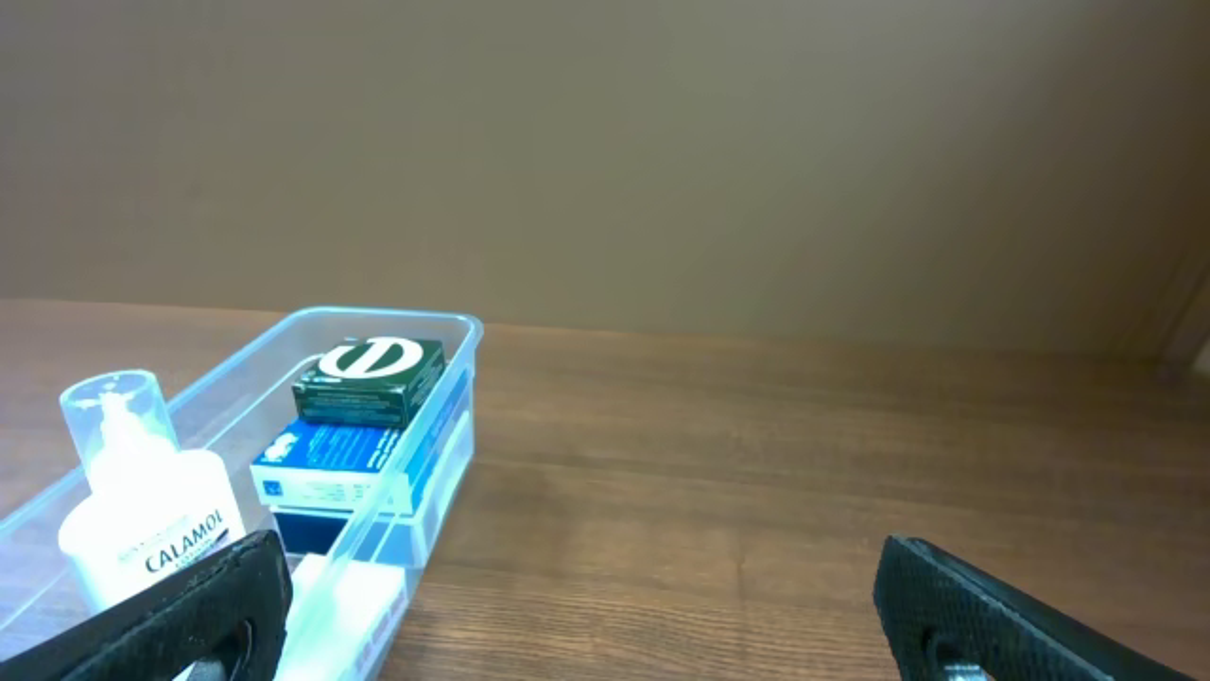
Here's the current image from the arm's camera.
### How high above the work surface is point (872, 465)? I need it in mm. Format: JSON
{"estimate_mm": 0}

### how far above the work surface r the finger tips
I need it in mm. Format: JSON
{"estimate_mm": 190}

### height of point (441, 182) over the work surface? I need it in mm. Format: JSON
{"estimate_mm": 144}

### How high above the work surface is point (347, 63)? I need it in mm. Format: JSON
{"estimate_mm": 245}

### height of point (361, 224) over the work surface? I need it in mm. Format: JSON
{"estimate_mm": 99}

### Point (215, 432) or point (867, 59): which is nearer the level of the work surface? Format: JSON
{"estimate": "point (215, 432)"}

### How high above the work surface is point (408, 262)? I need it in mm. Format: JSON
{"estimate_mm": 62}

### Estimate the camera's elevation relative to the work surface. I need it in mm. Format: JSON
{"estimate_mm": 262}

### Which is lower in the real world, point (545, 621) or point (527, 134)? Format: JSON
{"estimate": "point (545, 621)"}

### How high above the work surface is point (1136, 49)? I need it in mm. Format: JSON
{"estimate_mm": 273}

